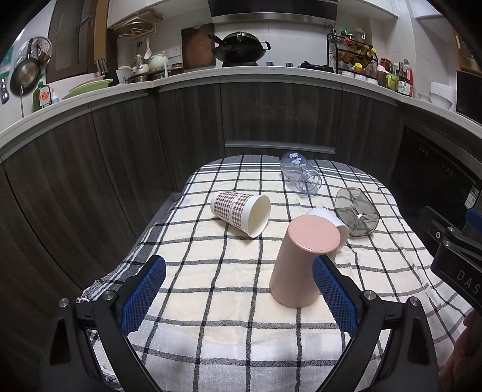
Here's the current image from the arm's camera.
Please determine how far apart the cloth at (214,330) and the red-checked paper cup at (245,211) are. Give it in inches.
7.0 inches
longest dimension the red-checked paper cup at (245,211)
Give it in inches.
4.1 inches
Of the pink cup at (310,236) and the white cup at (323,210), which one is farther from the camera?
the white cup
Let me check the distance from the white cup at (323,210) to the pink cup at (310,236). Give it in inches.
5.0 inches
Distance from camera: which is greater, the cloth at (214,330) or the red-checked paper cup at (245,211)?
the red-checked paper cup
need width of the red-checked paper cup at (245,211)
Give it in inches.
2.3 inches
